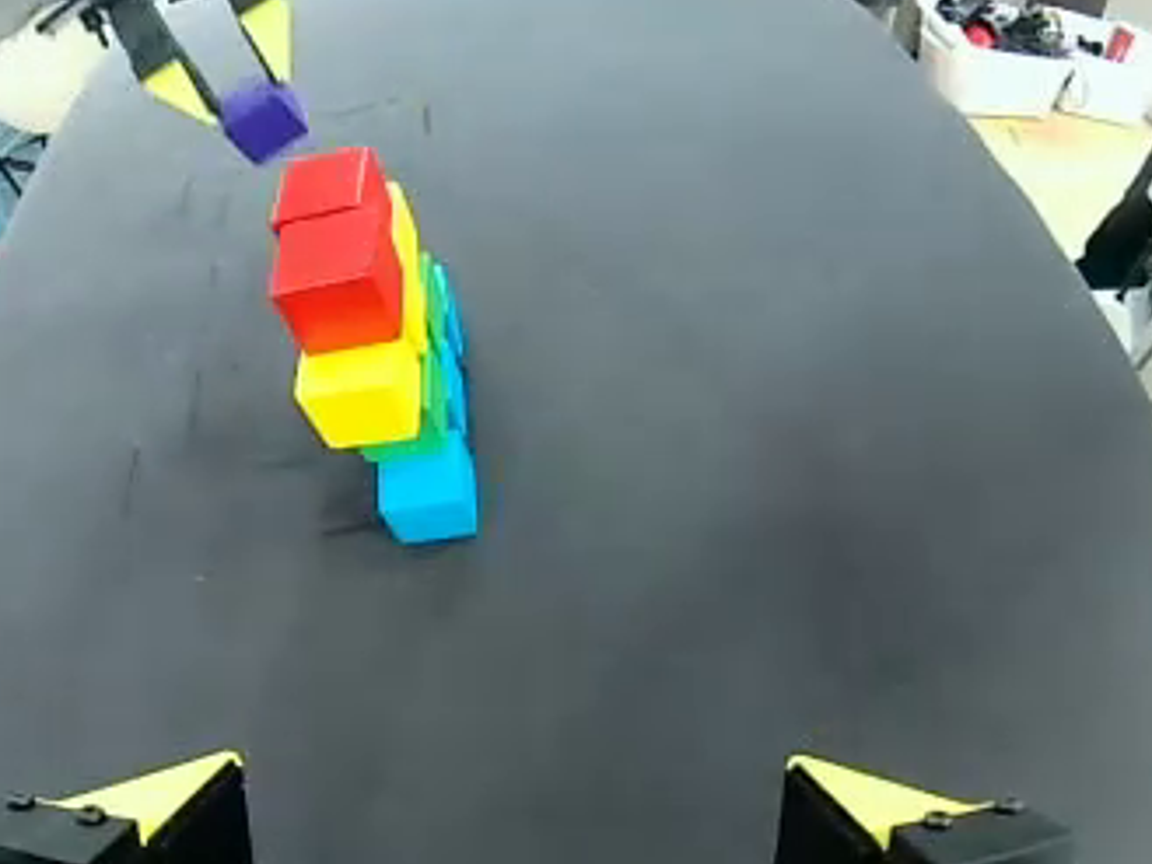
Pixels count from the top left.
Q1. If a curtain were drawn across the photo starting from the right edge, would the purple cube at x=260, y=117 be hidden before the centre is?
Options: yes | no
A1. no

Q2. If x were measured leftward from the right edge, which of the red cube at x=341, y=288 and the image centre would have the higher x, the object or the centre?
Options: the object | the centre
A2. the object

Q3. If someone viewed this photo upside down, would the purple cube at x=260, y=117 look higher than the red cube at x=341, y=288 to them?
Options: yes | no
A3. no

